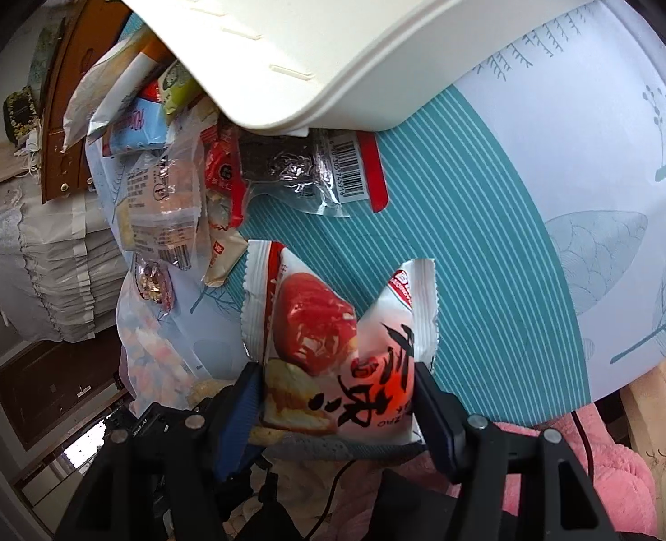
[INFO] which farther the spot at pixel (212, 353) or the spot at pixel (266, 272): The spot at pixel (212, 353)
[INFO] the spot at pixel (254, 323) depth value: 103 millimeters
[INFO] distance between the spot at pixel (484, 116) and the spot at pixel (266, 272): 128 millimeters
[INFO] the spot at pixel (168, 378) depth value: 738 millimeters
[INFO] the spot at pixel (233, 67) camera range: 81 millimeters
